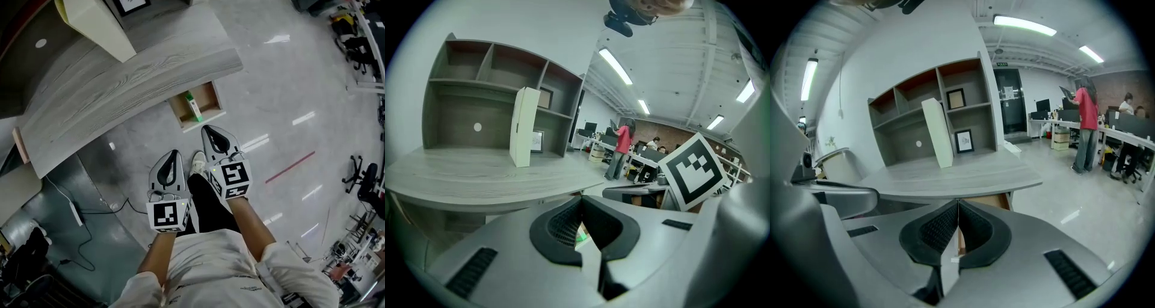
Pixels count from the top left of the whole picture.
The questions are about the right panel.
- sensor-to-drawer at (992, 203) distance: 32.7cm
- point (1004, 212) camera range: 7.2cm
- depth at point (1031, 95): 238.9cm
- nearest to cam (point (1006, 195)|point (989, 85)): point (1006, 195)
- farther target (point (1009, 131), point (911, 74)): point (1009, 131)
- distance from camera to point (916, 191): 28.9cm
